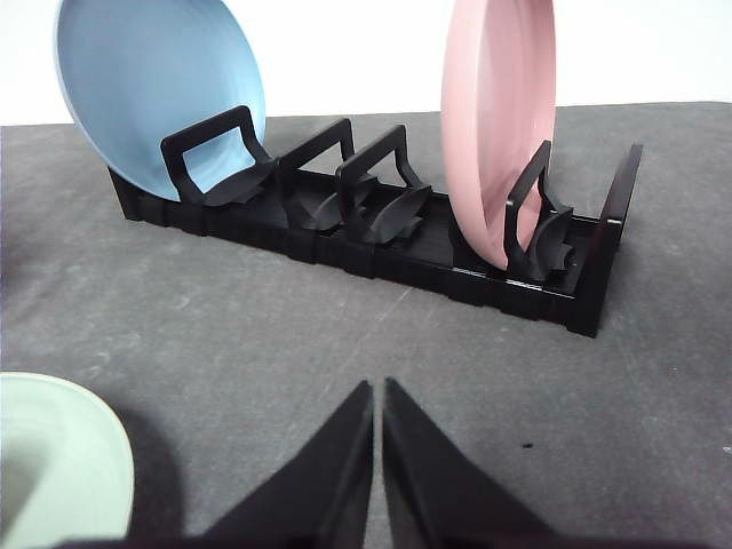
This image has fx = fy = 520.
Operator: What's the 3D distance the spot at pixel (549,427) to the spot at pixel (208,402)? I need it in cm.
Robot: 17.9
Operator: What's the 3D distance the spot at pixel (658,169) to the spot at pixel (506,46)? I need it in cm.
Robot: 24.6
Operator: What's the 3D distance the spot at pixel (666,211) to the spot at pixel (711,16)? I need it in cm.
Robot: 35.3
